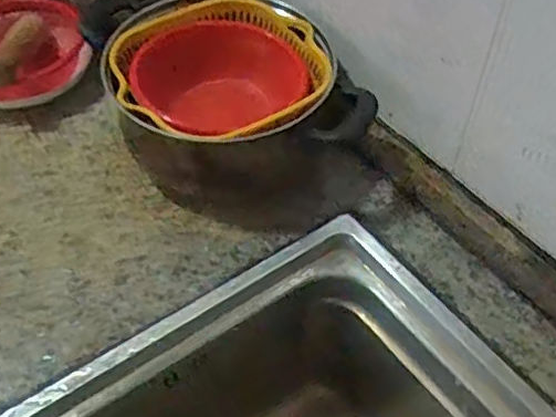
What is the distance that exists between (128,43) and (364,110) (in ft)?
0.876

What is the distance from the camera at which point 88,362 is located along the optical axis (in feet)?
1.885

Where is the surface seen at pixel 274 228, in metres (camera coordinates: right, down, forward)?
(-0.004, 0.022, 0.698)

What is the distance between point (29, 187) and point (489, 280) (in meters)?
0.512

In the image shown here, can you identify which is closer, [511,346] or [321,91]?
[511,346]

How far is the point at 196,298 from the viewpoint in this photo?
24.35 inches

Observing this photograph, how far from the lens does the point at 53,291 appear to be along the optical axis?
635 millimetres

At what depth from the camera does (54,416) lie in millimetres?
544

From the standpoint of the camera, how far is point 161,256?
659mm

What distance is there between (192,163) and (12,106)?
1.017 feet

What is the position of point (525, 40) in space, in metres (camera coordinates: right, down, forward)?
(0.198, -0.134, 0.517)

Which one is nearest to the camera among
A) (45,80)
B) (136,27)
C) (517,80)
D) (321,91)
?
(517,80)

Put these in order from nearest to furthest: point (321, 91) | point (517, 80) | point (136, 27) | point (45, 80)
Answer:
point (517, 80) < point (321, 91) < point (136, 27) < point (45, 80)

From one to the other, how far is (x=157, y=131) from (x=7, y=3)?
1.429ft

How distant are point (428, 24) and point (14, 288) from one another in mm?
476

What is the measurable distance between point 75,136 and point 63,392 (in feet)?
1.153

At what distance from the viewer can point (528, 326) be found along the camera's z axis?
0.596 meters

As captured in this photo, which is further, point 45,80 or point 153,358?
point 45,80

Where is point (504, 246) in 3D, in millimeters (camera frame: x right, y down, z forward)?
(224, 38, 625)

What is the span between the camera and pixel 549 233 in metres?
0.579

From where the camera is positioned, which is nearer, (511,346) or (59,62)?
(511,346)

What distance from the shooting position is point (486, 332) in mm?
590

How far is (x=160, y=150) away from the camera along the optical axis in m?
0.638
